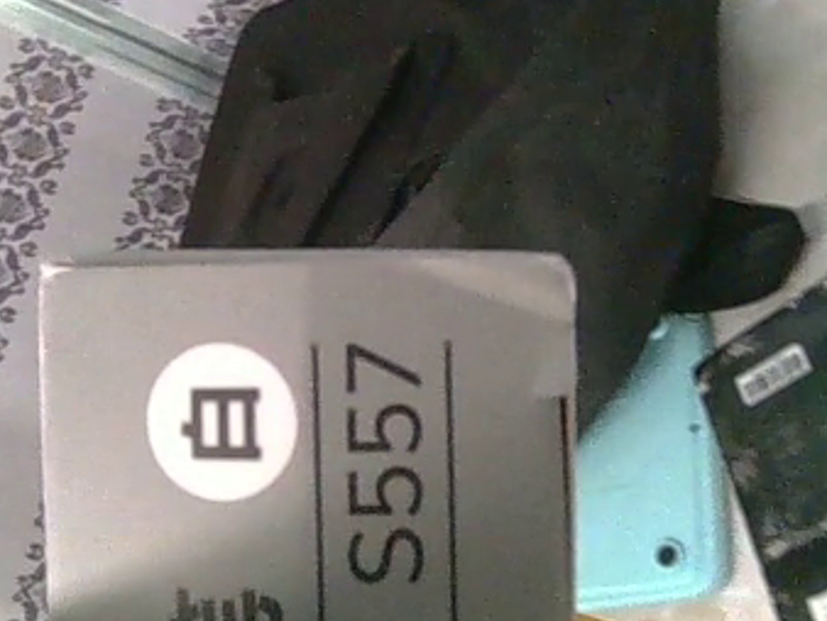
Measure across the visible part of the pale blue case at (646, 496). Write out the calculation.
Real span ≈ 8.7 cm
Endpoints: (635, 371), (657, 602)
Apparent span = √((657 - 635)² + (602 - 371)²) = 232 px
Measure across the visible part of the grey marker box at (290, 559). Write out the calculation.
Real span ≈ 3.5 cm
Endpoints: (50, 559), (568, 559)
Apparent span = 568 - 50 = 518 px
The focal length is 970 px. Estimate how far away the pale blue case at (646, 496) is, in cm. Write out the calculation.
Distance from the camera = focal length × real span / apparent span = 970 × 8.7 / 232 = 36.4 cm
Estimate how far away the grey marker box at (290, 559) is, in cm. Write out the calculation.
Distance from the camera = focal length × real span / apparent span = 970 × 3.5 / 518 = 6.6 cm
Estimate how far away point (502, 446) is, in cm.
6.4
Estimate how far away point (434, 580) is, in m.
0.06
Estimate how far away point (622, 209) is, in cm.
35.3
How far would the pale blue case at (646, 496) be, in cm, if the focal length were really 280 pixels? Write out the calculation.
Distance from the camera = focal length × real span / apparent span = 280 × 8.7 / 232 = 10.5 cm
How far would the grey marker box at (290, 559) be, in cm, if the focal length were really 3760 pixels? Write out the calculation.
Distance from the camera = focal length × real span / apparent span = 3760 × 3.5 / 518 = 25.4 cm
